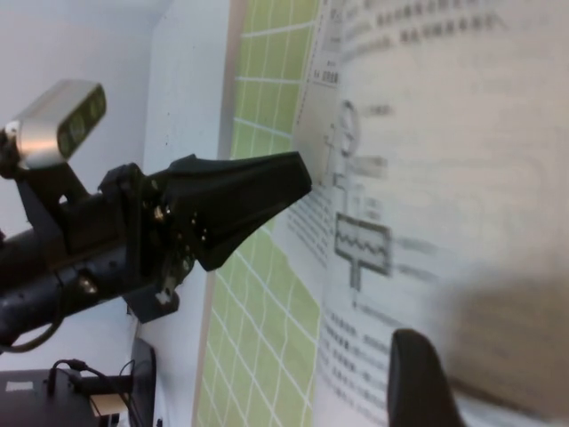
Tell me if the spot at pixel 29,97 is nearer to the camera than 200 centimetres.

yes

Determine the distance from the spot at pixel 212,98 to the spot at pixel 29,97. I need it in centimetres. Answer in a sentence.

The distance from the spot at pixel 212,98 to the spot at pixel 29,97 is 85.1 centimetres.

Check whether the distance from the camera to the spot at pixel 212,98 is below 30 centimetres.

no

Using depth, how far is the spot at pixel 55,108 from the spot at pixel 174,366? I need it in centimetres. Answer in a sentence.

The spot at pixel 55,108 and the spot at pixel 174,366 sit about 50.0 centimetres from each other.

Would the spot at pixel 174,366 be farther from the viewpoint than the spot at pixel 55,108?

yes

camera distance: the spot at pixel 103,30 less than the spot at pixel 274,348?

no

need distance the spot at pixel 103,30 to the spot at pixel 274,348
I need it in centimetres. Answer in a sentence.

Going straight from the spot at pixel 103,30 to the spot at pixel 274,348 covers 115.7 centimetres.

